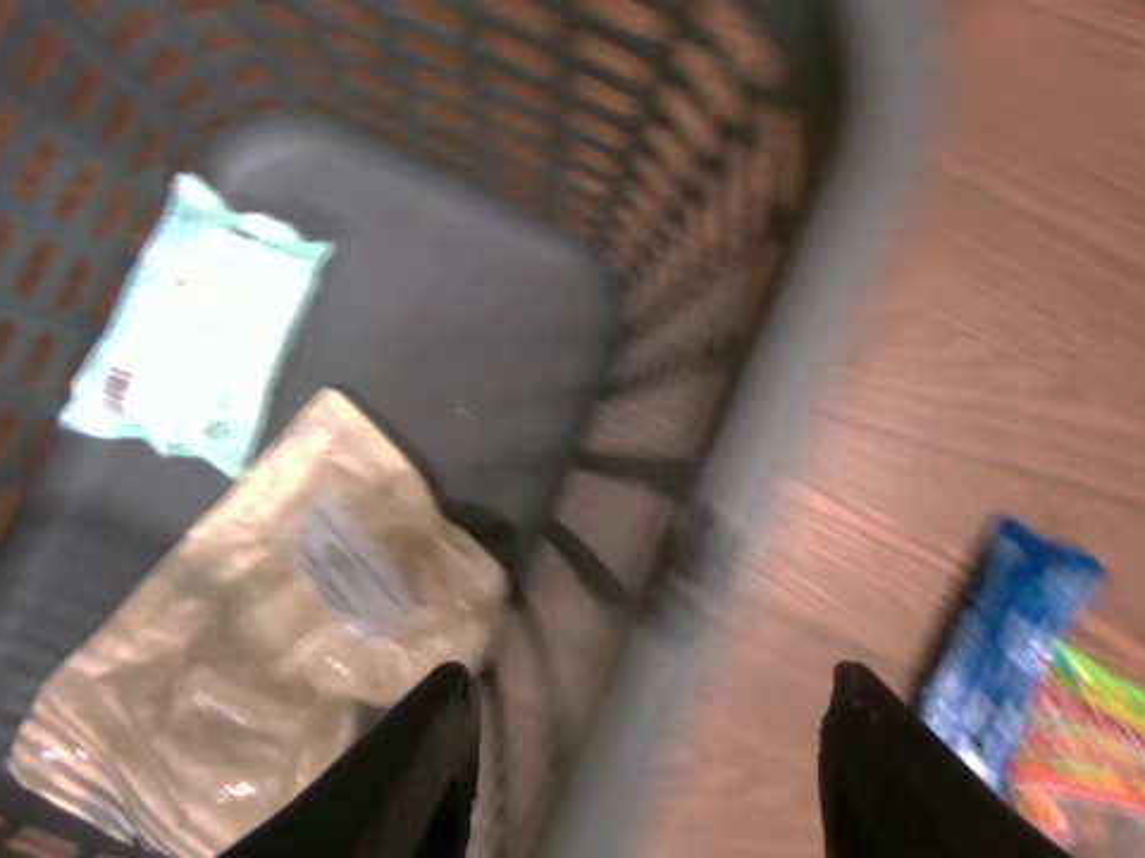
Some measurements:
To pick up the pale blue packet at pixel x=177, y=370, how wide is it across? Tell me briefly.

The pale blue packet at pixel x=177, y=370: about 7.5 centimetres.

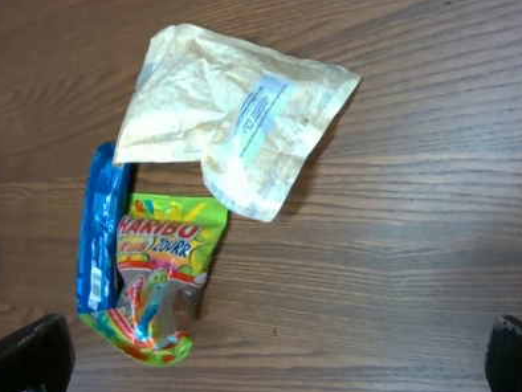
To pick up the packet at pixel x=235, y=107, how wide is it across? Tell me briefly.

The packet at pixel x=235, y=107: about 13.6 centimetres.

